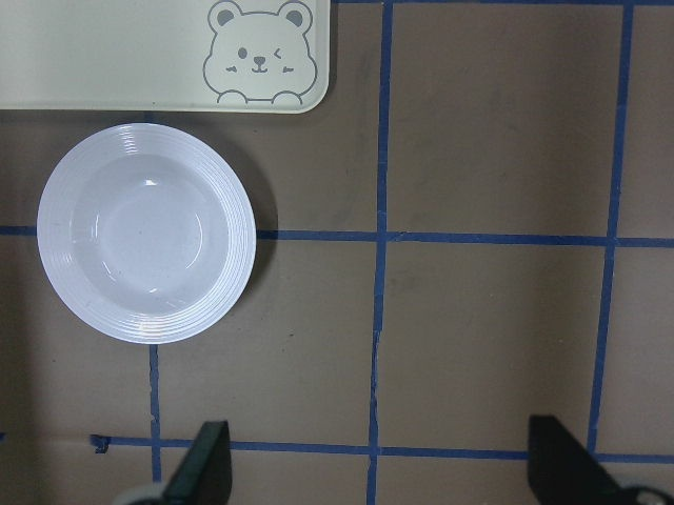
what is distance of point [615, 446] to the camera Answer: 53.1cm
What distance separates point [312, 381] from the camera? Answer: 53.3cm
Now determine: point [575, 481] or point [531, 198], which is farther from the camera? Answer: point [531, 198]
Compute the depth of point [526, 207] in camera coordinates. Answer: 50.3cm
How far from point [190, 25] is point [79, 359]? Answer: 37.8cm
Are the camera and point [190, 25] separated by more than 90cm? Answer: no
